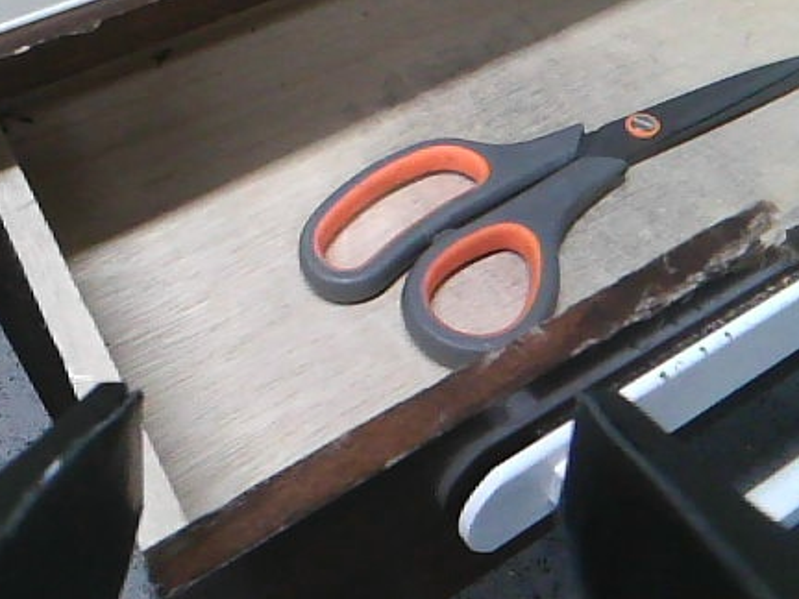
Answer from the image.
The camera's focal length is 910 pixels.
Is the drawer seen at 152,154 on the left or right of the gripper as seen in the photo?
left
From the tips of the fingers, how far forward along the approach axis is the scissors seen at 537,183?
approximately 18 centimeters
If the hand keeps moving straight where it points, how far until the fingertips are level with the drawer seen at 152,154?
approximately 21 centimeters
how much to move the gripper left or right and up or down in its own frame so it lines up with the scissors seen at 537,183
6 centimeters to the right; 3 centimeters down
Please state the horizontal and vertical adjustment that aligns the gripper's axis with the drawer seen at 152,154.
7 centimeters to the left; 3 centimeters down
